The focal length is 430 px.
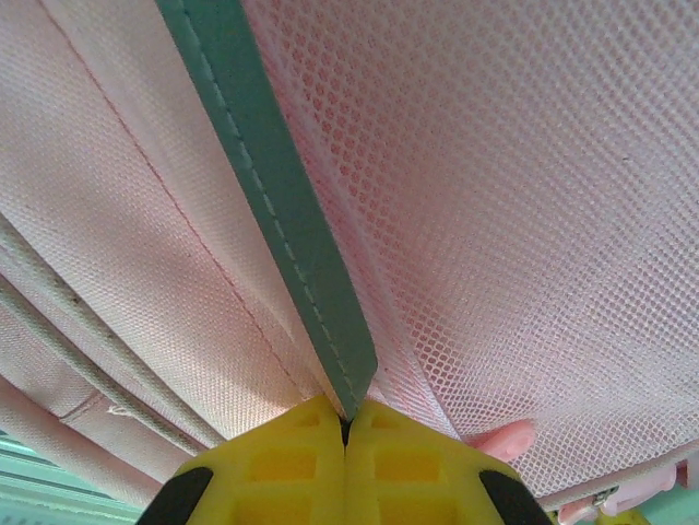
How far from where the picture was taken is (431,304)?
0.10m

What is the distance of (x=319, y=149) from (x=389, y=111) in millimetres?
15

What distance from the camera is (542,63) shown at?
0.07m

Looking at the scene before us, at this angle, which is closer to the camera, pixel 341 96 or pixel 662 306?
pixel 341 96

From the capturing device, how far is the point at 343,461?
6.7 cm

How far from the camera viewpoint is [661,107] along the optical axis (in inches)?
3.17

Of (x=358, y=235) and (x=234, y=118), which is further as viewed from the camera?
(x=358, y=235)

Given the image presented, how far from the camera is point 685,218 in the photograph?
0.09 metres

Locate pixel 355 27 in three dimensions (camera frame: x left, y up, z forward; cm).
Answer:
(-0.2, 3.9, 7.0)

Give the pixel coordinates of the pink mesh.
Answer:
(513, 219)

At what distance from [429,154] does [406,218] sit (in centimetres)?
1.5

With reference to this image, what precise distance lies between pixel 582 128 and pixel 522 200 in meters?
0.02

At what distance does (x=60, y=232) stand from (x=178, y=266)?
2.8 centimetres

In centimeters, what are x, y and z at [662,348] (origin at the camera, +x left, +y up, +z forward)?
(-8.3, -2.1, 11.0)

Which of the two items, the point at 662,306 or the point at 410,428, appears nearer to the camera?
the point at 410,428

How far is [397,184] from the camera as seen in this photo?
0.300ft

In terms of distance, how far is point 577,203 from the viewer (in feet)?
0.31

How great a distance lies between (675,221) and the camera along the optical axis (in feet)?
0.31

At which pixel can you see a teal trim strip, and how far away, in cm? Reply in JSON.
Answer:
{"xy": [286, 208], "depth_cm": 7.9}
